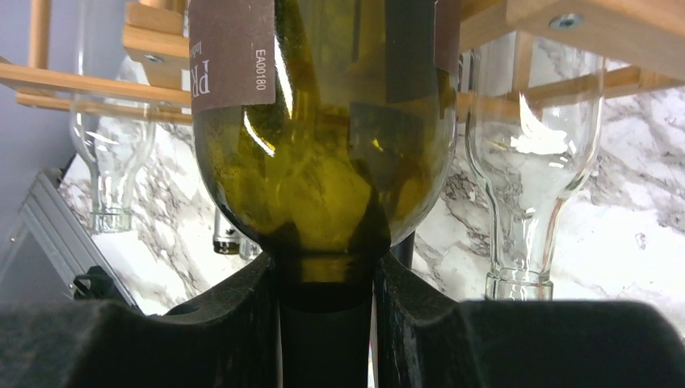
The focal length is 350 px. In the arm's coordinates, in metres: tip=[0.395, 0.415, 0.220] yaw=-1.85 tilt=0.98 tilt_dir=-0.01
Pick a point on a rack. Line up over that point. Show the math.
Rack: pixel (631, 30)
Going straight down, the gripper lands at: (416, 225)
Gap right in the picture ≈ 0.099 m
Gap up in the picture ≈ 0.061 m
Picture right, in the arm's axes = (cos(yaw), sin(yaw)) = (cos(-1.85), sin(-1.85)) = (-0.276, -0.961)
Picture up, in the arm's axes = (-sin(yaw), cos(yaw)) = (0.961, -0.276)
Move = gap right · picture right + gap up · picture up = 0.099 · (-0.276, -0.961) + 0.061 · (0.961, -0.276) = (0.031, -0.112) m
New position = tip + move = (0.395, 0.415) + (0.031, -0.112) = (0.426, 0.303) m
Distance to move = √(0.031² + (-0.112)²) = 0.116 m
Lined up before moving (within 0.02 m)? 0.116 ≥ 0.02, so no
